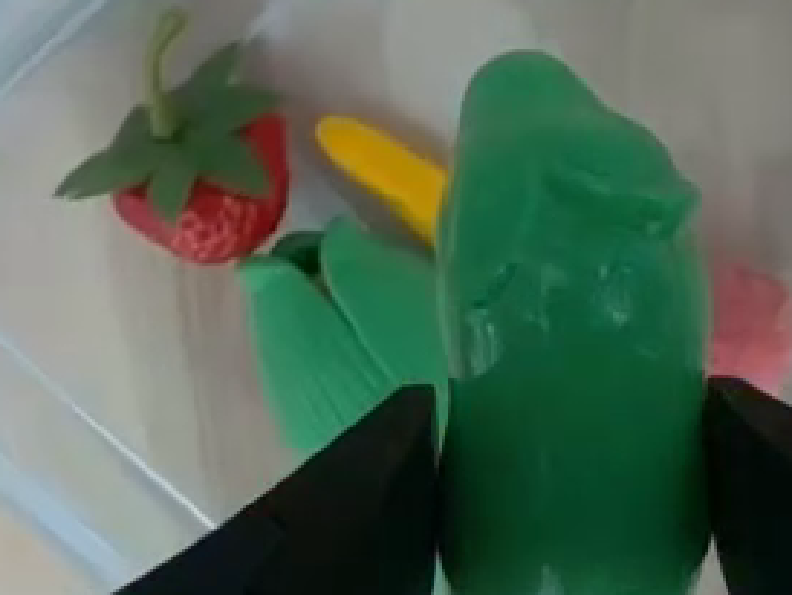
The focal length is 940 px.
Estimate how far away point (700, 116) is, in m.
0.172
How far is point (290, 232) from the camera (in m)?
0.180
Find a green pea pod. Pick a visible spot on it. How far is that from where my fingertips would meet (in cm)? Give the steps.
Where the fingertips would meet: pixel (567, 424), depth ≈ 11.0 cm
Green pea pod: pixel (570, 255), depth ≈ 9.2 cm
Ahead = object depth - fingertip depth = 9.2 - 11.0 = -1.8 cm
Right of the fingertips ≈ -0.1 cm
Down from the fingertips ≈ -2.0 cm
Total distance = sqrt(ahead^2 + right^2 + down^2) = sqrt((-1.8)^2 + (-0.1)^2 + (-2.0)^2) = 2.7 cm
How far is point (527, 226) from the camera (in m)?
0.092
